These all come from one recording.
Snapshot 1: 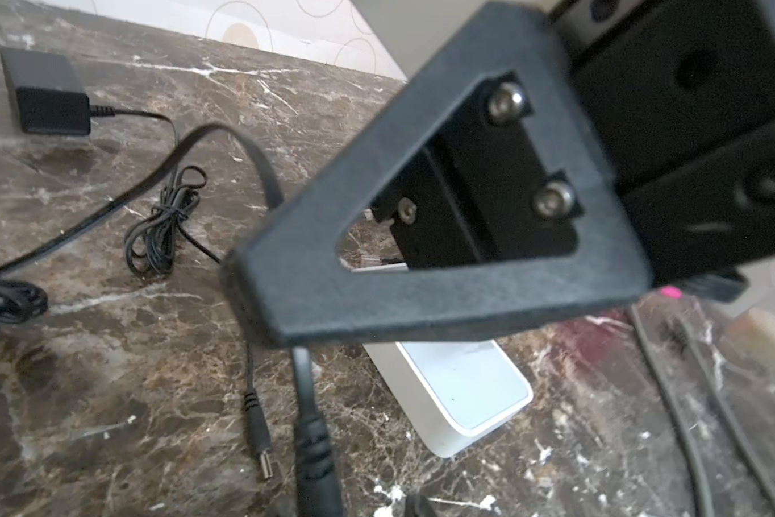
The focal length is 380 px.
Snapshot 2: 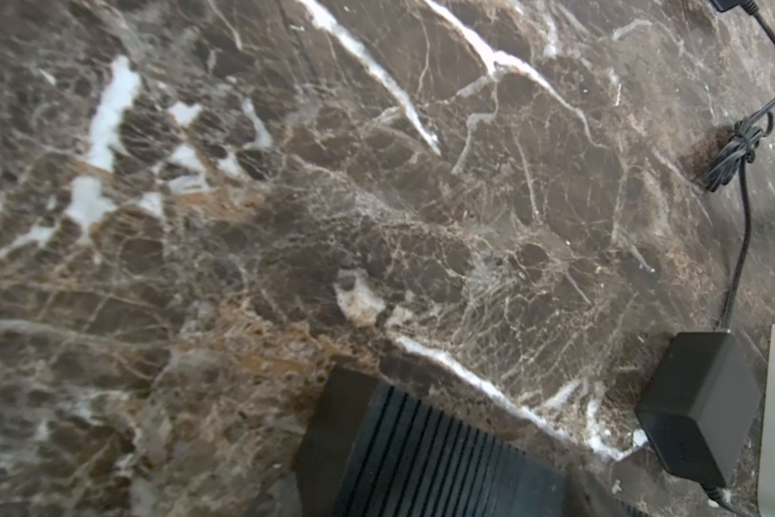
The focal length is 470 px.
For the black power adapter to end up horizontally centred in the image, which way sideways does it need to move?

Left.

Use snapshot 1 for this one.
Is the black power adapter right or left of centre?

Left.

